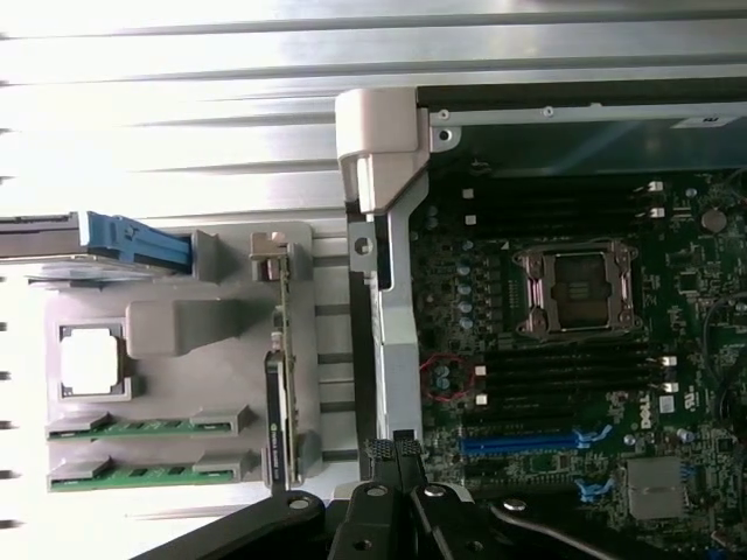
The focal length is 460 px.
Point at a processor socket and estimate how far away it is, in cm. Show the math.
Location: (579, 291)
Endpoints: (528, 293), (630, 287)
Size in pixels = √((630 − 528)² + (293 − 287)²) = 102 px
Real size ≈ 8.3 cm
Depth = focal length × real size / size in pixels = 460 × 8.3 / 102 = 37.4 cm
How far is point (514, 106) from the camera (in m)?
0.216
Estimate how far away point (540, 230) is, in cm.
36.4
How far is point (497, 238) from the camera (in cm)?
36.4
